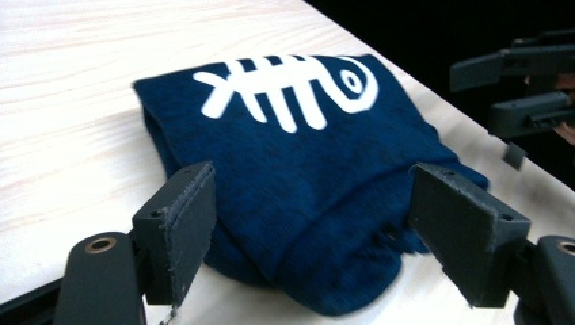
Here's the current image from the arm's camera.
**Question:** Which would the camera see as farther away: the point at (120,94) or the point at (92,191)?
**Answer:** point at (120,94)

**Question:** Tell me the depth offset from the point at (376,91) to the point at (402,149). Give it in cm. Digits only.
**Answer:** -4.4

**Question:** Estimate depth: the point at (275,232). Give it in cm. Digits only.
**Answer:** 13.5

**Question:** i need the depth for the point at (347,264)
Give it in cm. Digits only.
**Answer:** 14.2

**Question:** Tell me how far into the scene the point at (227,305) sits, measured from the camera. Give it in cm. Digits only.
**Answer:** 14.7

